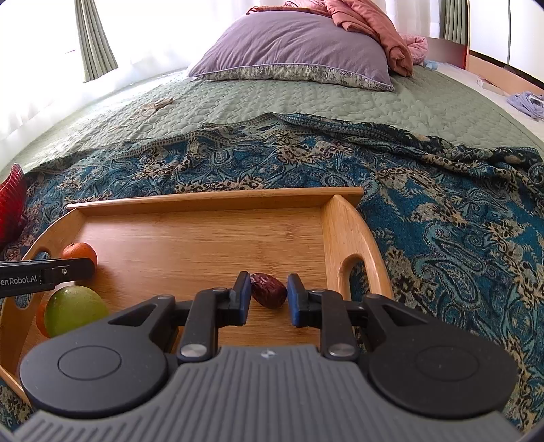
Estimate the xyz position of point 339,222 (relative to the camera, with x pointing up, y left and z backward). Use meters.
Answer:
(-0.005, -0.060, -0.207)

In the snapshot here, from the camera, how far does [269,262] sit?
0.205 meters

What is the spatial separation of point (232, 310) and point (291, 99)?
54.5 cm

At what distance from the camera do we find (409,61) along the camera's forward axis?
2.058 feet

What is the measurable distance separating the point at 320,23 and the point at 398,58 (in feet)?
0.890

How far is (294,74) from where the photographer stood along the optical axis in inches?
25.60

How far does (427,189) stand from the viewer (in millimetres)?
251

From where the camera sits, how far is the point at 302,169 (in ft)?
1.019

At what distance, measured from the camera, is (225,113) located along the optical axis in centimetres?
50.1

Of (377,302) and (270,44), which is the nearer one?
(377,302)

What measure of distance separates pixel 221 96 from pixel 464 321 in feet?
2.289

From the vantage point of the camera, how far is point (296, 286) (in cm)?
10.7

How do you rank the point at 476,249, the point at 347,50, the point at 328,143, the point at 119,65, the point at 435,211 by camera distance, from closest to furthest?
the point at 476,249 → the point at 435,211 → the point at 328,143 → the point at 347,50 → the point at 119,65

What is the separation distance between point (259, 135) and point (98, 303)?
0.336 m

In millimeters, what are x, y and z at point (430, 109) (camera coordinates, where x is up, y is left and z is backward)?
(246, -373, -455)

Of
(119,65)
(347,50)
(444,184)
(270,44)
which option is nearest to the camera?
(444,184)

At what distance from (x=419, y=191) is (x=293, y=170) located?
0.153 metres

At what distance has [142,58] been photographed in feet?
4.140

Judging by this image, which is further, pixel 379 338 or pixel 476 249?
pixel 476 249

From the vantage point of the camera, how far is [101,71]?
1136mm

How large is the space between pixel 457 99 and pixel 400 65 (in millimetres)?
230

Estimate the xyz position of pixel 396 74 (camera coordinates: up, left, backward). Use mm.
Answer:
(477, -432, -676)

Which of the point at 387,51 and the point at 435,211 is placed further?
the point at 387,51
